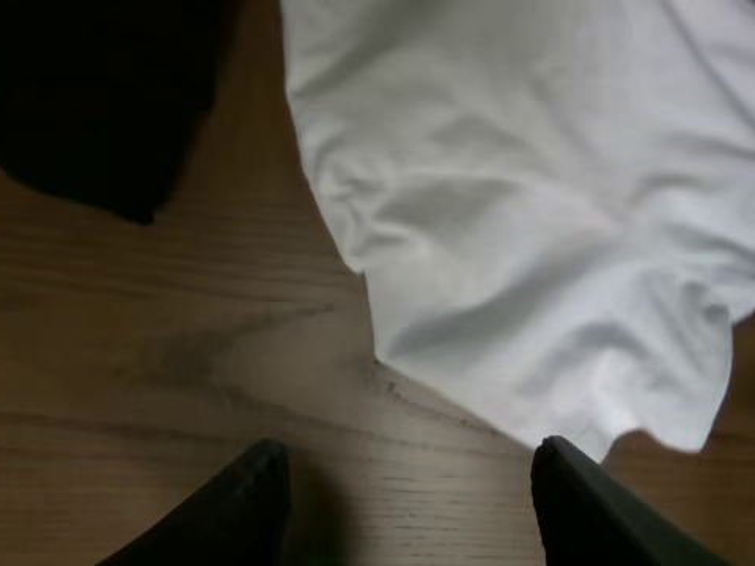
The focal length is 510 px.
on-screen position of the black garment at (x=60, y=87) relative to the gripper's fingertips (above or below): above
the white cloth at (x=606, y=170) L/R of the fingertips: right
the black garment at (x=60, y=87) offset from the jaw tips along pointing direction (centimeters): 12.5
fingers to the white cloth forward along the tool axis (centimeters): 16.8
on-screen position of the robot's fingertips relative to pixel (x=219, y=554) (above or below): above
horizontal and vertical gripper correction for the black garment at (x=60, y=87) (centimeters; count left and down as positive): +12.7, -5.5
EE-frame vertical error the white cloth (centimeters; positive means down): -1.4
